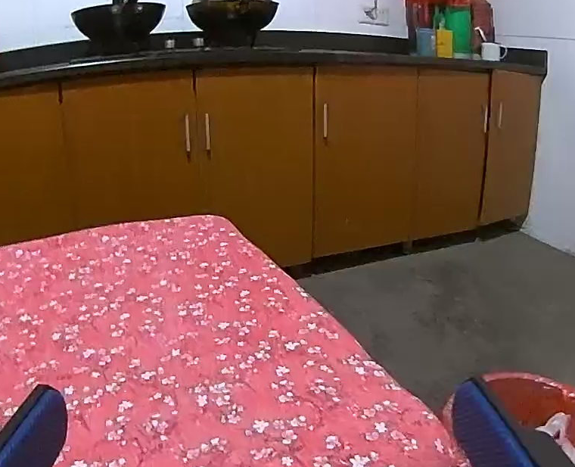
In terms of distance to the camera, between the spot at (348, 22) and the spot at (348, 445) the larger belongs to the spot at (348, 22).
The spot at (12, 226) lies at roughly 45.3 in from the camera.
Comparing how far the spot at (523, 209) and the spot at (116, 112) are from the camera, the farther is the spot at (523, 209).
